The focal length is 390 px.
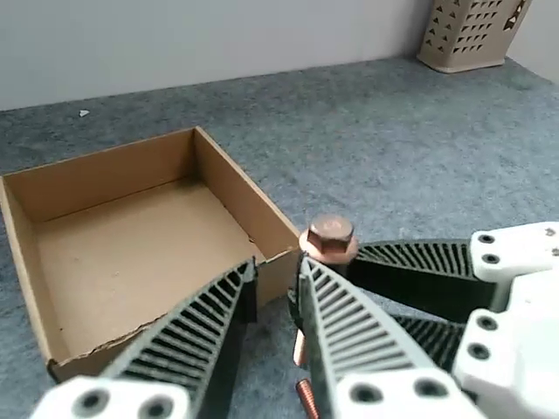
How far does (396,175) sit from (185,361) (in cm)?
34.6

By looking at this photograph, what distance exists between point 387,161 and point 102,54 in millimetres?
321

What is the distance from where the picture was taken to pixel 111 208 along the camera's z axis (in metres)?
0.321

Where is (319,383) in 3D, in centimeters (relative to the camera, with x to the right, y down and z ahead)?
(0.9, 3.9, 8.9)

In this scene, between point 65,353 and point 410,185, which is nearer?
point 65,353

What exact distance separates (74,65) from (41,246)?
22.3 cm

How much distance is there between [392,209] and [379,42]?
0.341m

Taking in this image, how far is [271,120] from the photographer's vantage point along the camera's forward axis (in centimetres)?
44.8

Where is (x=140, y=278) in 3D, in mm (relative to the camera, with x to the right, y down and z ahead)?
(-97, 49, 275)

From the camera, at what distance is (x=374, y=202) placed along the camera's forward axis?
1.189ft

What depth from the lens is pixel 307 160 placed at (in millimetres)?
400

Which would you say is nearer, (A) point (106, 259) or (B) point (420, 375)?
(B) point (420, 375)

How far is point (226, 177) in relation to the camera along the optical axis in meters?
0.313

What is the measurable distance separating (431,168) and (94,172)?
1.044 ft

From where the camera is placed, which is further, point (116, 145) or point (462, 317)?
point (116, 145)

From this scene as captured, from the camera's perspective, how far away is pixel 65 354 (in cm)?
21.9

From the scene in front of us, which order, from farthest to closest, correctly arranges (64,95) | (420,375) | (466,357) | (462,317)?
(64,95)
(462,317)
(466,357)
(420,375)

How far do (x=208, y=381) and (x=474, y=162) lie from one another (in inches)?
16.61

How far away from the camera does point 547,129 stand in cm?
50.0

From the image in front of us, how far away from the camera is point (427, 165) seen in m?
0.415

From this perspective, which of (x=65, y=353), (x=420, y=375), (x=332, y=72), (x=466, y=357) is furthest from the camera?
(x=332, y=72)

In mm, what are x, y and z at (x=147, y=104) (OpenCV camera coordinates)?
(-149, -117, 446)

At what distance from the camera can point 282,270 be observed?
0.825ft
